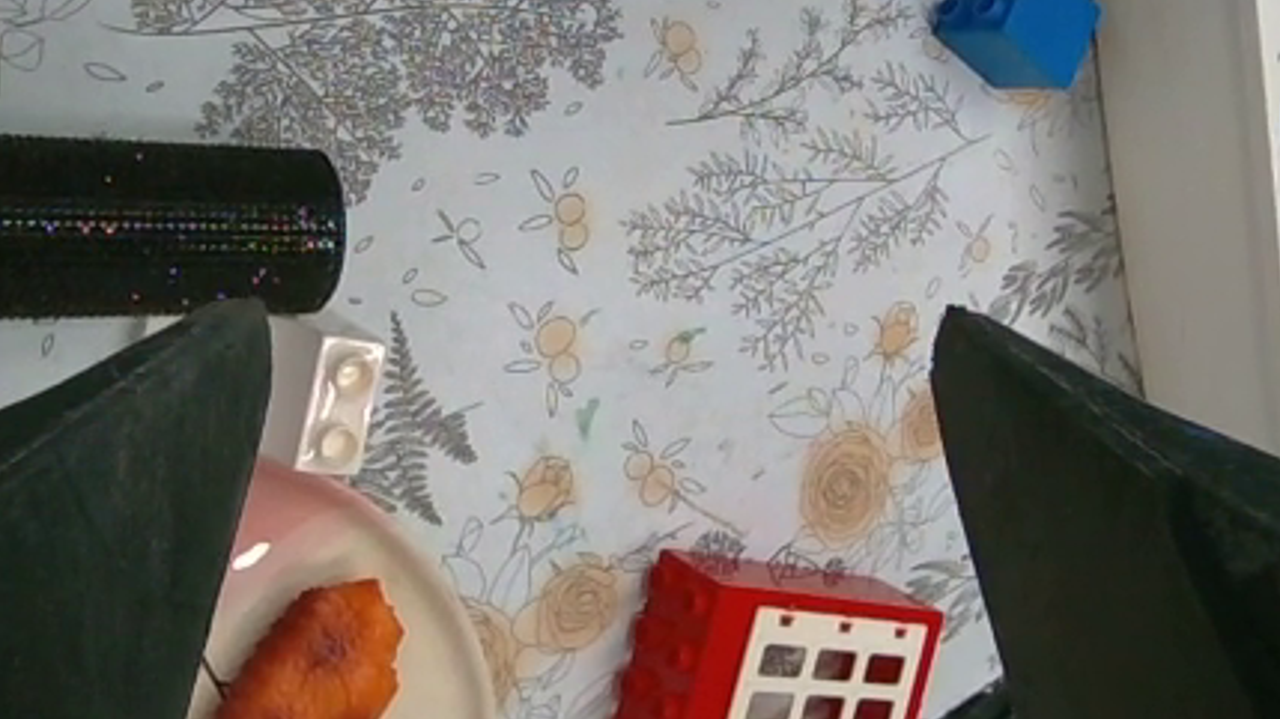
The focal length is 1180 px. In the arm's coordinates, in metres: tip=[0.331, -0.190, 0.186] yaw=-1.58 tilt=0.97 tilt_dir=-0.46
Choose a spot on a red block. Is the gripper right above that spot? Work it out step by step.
Red block: at (771, 687)
Spot straight below the gripper: (294, 254)
Error right in the image ≈ 0.142 m
Error up in the image ≈ -0.135 m
Image right, in the arm's axes = (cos(yaw), sin(yaw)) = (cos(-1.58), sin(-1.58)) = (-0.009, -1.000)
Image up, in the arm's axes = (-sin(yaw), cos(yaw)) = (1.000, -0.009)
Move = error right × image right + error up × image up = 0.142 × (-0.009, -1.000) + (-0.135) × (1.000, -0.009) = (-0.136, -0.141) m
New position = tip + move = (0.331, -0.190) + (-0.136, -0.141) = (0.195, -0.331) m
Distance to move = √((-0.136)² + (-0.141)²) = 0.196 m
Lined up (within 0.02 m)? 0.196 ≥ 0.02, so no
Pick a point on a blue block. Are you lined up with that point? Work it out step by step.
Blue block: at (1015, 16)
Spot straight below the gripper: (294, 254)
Error right in the image ≈ 0.232 m
Error up in the image ≈ 0.066 m
Image right, in the arm's axes = (cos(yaw), sin(yaw)) = (cos(-1.58), sin(-1.58)) = (-0.009, -1.000)
Image up, in the arm's axes = (-sin(yaw), cos(yaw)) = (1.000, -0.009)
Move = error right × image right + error up × image up = 0.232 × (-0.009, -1.000) + 0.066 × (1.000, -0.009) = (0.064, -0.233) m
New position = tip + move = (0.331, -0.190) + (0.064, -0.233) = (0.395, -0.423) m
Distance to move = √(0.064² + (-0.233)²) = 0.242 m
Lined up (within 0.02 m)? 0.242 ≥ 0.02, so no
